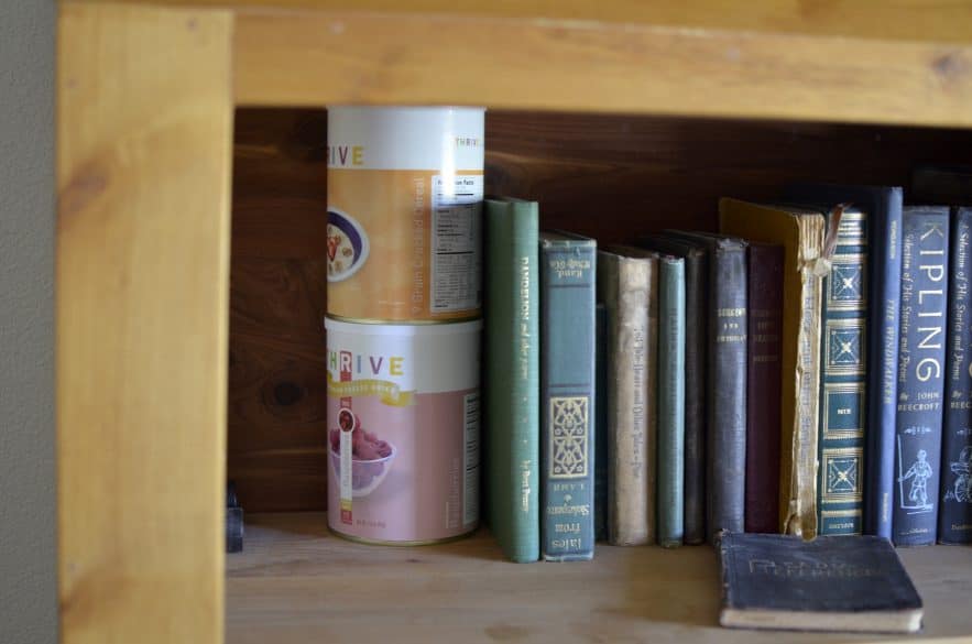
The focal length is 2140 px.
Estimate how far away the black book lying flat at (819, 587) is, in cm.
125.2
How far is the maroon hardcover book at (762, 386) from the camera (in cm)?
133.4
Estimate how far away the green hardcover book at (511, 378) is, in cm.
130.4
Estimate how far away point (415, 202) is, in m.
1.310
